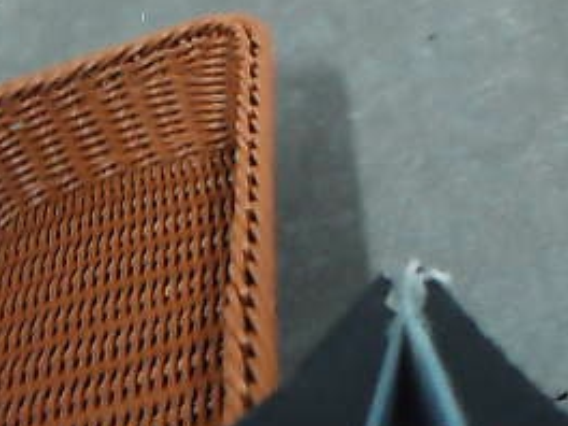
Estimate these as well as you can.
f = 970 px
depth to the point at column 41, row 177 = 0.483m
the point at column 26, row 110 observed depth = 0.467m
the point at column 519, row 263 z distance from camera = 0.359m
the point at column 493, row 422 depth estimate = 0.090m
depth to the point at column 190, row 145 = 0.471m
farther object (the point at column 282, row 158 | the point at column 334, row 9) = The point at column 334, row 9
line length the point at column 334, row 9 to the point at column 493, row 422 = 0.482m
